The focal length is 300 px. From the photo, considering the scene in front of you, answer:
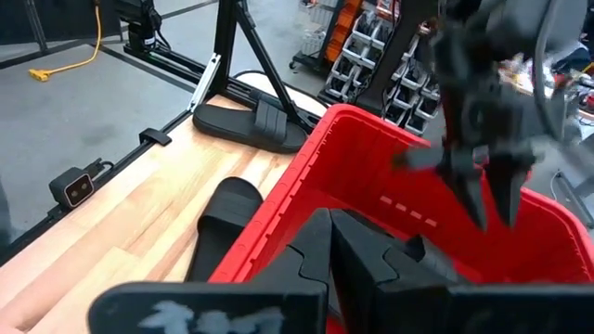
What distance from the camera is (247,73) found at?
2.834ft

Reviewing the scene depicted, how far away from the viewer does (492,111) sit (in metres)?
0.289

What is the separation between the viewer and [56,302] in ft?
1.245

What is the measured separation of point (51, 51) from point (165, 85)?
0.793m

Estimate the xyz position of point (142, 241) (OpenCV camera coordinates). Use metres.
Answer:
(-0.243, 0.113, 0.465)

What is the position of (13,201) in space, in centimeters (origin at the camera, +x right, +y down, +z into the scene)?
(-123.0, 14.0, 128.3)

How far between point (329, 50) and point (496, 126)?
260.0cm

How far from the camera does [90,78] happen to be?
198.7 centimetres

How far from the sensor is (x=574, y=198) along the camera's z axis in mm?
2568

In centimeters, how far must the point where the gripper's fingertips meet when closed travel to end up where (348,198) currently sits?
52.8

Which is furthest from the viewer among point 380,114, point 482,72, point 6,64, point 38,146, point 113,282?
point 6,64

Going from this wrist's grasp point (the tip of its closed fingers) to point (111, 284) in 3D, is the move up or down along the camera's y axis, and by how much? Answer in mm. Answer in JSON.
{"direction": "down", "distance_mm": 141}

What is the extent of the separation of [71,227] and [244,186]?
271 mm

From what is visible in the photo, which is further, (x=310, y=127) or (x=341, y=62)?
(x=341, y=62)

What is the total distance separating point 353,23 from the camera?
7.766 feet

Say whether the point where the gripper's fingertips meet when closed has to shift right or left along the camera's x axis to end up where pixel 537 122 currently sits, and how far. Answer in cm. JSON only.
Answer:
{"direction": "right", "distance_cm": 20.3}

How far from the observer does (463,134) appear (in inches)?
11.89

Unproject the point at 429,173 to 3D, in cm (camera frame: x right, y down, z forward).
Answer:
(22.9, 0.8, 52.3)

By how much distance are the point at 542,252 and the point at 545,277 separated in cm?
4.2

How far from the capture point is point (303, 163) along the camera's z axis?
1.260 ft

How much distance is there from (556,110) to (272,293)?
31.1 centimetres

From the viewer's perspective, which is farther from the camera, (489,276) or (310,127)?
(310,127)

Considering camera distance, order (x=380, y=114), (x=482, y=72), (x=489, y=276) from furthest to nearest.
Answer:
(x=380, y=114), (x=489, y=276), (x=482, y=72)

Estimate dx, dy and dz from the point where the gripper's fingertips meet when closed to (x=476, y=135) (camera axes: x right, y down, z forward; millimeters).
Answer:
(168, -52, 189)

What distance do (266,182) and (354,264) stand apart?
0.555m

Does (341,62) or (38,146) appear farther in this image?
(341,62)

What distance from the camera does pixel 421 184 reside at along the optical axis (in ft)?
1.772
